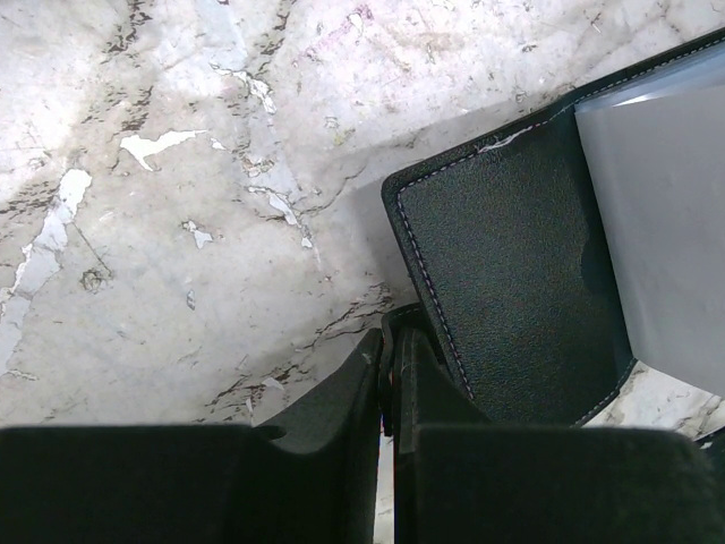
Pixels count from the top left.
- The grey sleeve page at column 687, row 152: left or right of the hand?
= right
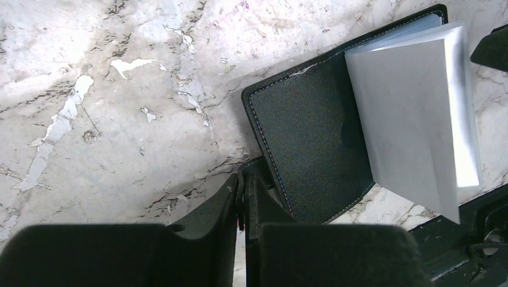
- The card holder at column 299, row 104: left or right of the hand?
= right
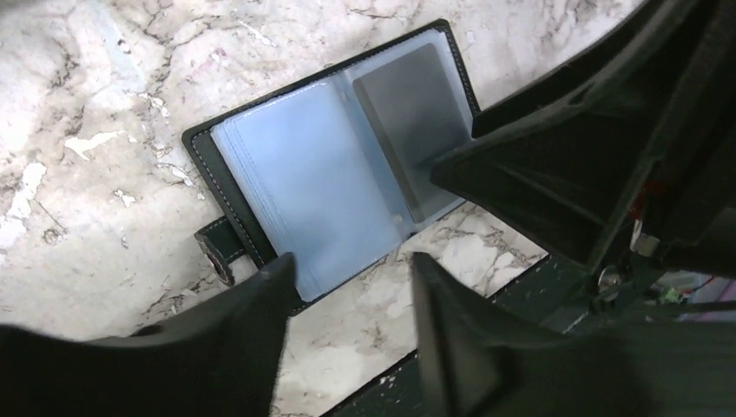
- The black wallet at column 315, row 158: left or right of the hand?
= left
